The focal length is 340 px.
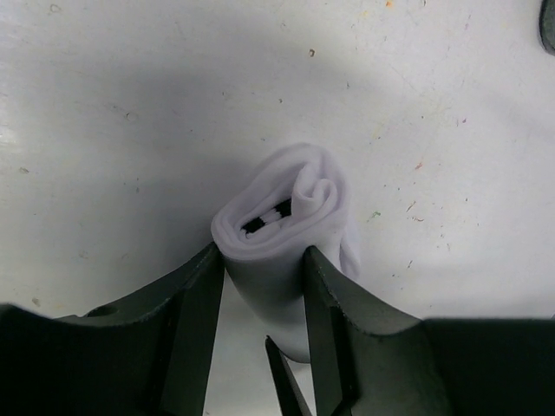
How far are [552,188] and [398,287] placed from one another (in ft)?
0.660

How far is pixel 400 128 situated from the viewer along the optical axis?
0.182m

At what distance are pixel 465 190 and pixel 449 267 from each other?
0.073 meters

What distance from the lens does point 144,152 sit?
0.121 meters

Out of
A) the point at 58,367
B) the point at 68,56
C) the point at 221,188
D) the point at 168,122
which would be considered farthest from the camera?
the point at 221,188

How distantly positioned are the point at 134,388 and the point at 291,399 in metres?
0.115

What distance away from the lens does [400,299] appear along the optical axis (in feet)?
0.853

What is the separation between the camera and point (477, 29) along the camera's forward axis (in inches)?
7.07

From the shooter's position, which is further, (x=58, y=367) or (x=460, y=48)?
(x=460, y=48)

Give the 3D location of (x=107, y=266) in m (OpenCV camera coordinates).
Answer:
(-0.066, 0.022, 0.132)

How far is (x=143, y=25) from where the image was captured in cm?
10.5

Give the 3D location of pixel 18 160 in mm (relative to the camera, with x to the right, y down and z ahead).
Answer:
(-80, -15, 104)

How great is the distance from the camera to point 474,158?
230 millimetres

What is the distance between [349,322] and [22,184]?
10.8 centimetres

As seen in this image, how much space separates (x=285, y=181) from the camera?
151 mm

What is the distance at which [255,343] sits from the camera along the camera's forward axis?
7.75 inches

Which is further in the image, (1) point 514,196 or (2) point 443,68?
(1) point 514,196
